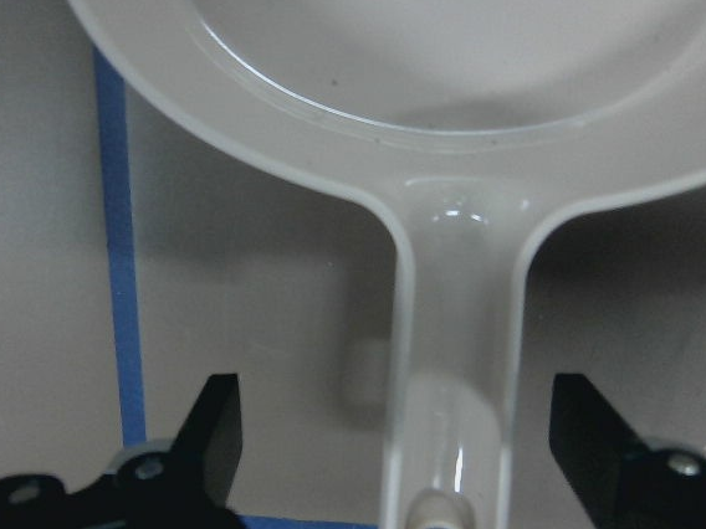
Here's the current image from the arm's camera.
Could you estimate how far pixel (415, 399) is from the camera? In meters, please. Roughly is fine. 0.16 meters
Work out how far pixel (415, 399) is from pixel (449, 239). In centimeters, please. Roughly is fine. 5 centimeters
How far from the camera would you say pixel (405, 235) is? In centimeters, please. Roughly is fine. 16 centimeters
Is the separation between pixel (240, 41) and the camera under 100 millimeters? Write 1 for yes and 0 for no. 0
